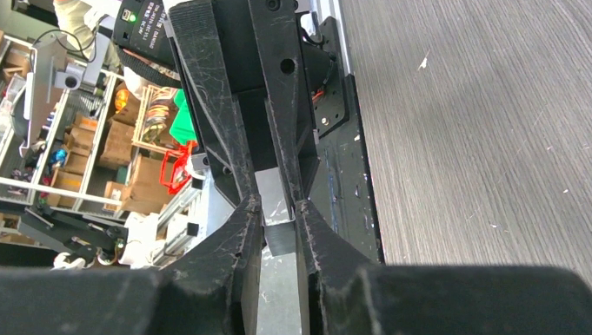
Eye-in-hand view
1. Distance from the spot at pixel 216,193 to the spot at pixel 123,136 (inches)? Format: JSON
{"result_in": 127.3}
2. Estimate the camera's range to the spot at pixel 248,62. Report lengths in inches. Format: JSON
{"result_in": 7.6}
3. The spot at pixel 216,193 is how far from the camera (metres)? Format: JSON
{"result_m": 0.788}
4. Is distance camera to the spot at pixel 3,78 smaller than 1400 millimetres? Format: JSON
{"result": false}
